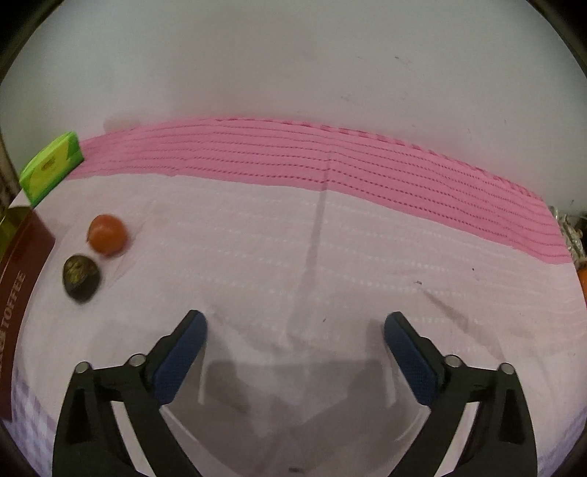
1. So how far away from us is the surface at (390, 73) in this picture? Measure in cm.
20.5 cm
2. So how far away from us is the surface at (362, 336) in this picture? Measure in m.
0.116 m
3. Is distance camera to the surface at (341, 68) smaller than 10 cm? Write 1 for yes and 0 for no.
0
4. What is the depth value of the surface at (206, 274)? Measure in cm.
13.5 cm
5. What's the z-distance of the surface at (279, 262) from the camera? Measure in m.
0.144 m
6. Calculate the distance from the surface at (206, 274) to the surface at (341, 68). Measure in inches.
11.1 in
